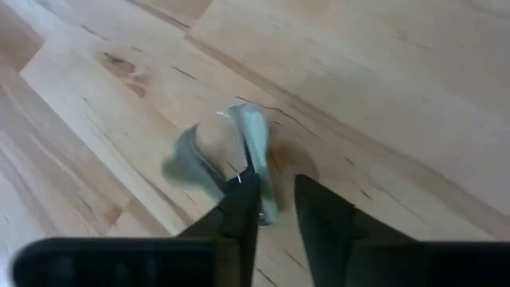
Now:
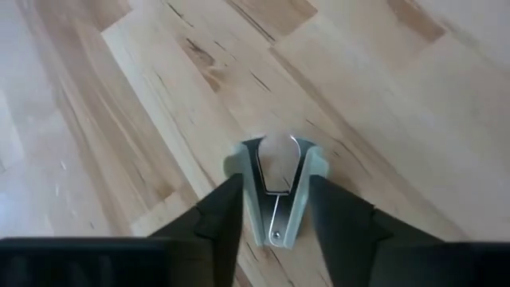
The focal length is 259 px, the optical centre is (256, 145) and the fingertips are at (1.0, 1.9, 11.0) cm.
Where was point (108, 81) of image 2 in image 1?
[36, 119]
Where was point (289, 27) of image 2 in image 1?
[199, 9]
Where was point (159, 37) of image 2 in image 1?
[77, 59]
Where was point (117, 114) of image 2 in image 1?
[52, 149]
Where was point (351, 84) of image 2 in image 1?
[273, 47]
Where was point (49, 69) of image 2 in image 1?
out of view
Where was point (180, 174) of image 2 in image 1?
[125, 191]
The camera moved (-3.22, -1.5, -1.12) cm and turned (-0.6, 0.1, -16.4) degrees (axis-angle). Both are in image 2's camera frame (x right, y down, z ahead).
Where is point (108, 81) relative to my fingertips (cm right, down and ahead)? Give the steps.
Same point in image 1: (36, 119)
Lens distortion: small
Corrected for the turn = (36, 119) rotated by (0.6, -0.1, 16.4) degrees = (51, 55)
Parallax in x = 51 - 108 = -57 px
Pixels from centre = 51 - 256 = -205 px
Depth = (focal length · move right - pixels from centre · move ahead) / parallax = (259 · (-3.22) - (-205) · (-1.12)) / (-57) = (-833.98 - 229.6) / (-57) = -1063.58 / (-57) = 18.7 cm
Right of the camera = (x - centre x) · depth / focal length = (108 - 256) · 18.7 / 259 = -10.7 cm
Down from the camera = (y - centre y) · depth / focal length = (81 - 145) · 18.7 / 259 = -4.6 cm
Offset = (right, down, depth) - fingertips = (-10.7, -4.6, 18.7) - (1.0, 1.9, 11.0) = (-11.7, -6.5, 7.7) cm
Would closing now pinch that exact spot? no
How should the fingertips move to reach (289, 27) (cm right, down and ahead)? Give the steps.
Same point in image 1: (199, 9)
Lens distortion: small
Corrected for the turn = (199, 9) rotated by (0.6, -0.1, 16.4) degrees = (240, -5)
Parallax in x = 240 - 289 = -49 px
Pixels from centre = 240 - 256 = -16 px
Depth = (focal length · move right - pixels from centre · move ahead) / parallax = (259 · (-3.22) - (-16) · (-1.12)) / (-49) = (-833.98 - 17.92) / (-49) = -851.9 / (-49) = 17.4 cm
Right of the camera = (x - centre x) · depth / focal length = (289 - 256) · 17.4 / 259 = 2.2 cm
Down from the camera = (y - centre y) · depth / focal length = (27 - 145) · 17.4 / 259 = -7.9 cm
Offset = (right, down, depth) - fingertips = (2.2, -7.9, 17.4) - (1.0, 1.9, 11.0) = (1.2, -9.8, 6.4) cm
Would closing now pinch that exact spot? no
